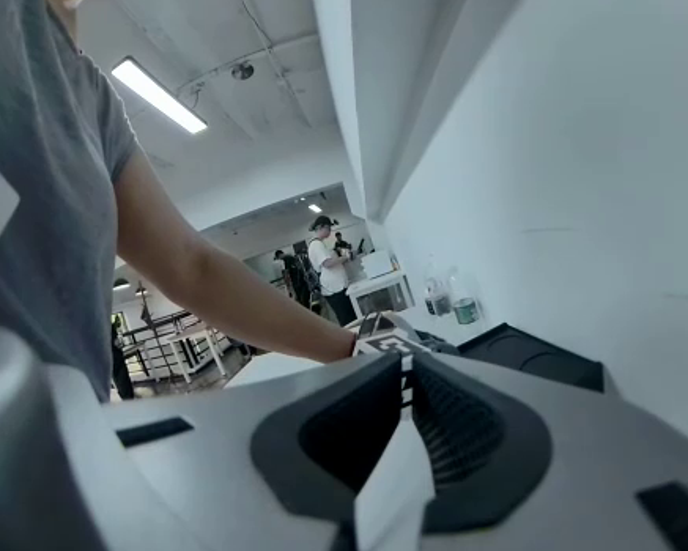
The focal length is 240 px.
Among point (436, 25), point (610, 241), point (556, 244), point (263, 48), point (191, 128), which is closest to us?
point (610, 241)

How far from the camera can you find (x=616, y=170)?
0.365ft

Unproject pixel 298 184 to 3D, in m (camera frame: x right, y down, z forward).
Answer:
(-0.649, -1.193, 3.118)

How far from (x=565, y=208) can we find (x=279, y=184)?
11.019 feet

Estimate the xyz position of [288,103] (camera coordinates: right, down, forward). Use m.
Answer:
(-0.784, -2.067, 2.532)

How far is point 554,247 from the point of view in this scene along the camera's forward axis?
23.7 centimetres

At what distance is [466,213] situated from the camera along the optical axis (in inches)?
18.53

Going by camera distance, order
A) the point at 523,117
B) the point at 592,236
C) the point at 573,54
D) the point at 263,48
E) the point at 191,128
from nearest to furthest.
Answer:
the point at 573,54
the point at 592,236
the point at 523,117
the point at 263,48
the point at 191,128

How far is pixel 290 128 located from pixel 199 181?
1538mm

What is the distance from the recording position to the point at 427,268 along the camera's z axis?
111.0 cm

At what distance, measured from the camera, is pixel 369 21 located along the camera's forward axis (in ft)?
0.85

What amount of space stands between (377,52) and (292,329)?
0.51 metres

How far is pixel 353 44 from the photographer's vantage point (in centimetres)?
30.9

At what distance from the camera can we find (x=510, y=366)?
323 millimetres

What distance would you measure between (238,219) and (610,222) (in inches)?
149.08

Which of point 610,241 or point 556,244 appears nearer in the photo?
point 610,241

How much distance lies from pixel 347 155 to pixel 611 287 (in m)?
3.32

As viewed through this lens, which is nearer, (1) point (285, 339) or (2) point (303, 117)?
(1) point (285, 339)

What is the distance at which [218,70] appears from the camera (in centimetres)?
161.9

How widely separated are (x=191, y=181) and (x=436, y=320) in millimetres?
3830

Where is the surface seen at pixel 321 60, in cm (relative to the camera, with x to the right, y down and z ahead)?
(-33.1, -202.4, 178.6)

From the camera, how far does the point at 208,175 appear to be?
318.7 centimetres
